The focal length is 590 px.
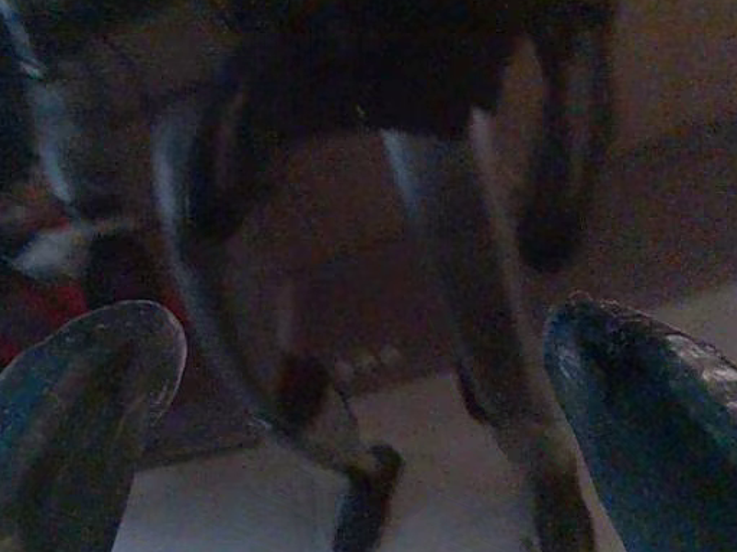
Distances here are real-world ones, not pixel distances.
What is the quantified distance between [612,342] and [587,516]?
0.663m

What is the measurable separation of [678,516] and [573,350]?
0.093 feet

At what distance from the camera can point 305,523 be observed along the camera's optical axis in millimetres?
896

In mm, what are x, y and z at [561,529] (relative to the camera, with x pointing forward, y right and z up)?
(647, 211, -278)

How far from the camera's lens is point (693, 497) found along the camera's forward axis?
0.226 feet

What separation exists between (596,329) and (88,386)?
7.2 cm

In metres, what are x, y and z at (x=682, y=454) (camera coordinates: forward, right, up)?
(0.070, 0.037, -0.021)

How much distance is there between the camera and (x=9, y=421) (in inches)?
2.45

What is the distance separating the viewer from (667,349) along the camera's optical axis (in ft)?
0.249

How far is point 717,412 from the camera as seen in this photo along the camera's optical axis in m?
0.066

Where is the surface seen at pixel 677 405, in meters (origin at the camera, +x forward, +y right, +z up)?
(0.071, 0.036, -0.015)

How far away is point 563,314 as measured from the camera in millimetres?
97

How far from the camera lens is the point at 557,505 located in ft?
2.106

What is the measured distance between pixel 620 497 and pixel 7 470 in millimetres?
78

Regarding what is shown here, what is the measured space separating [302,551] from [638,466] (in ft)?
2.893

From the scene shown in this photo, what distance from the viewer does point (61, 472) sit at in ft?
0.211

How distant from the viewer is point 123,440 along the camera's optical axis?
0.078 metres
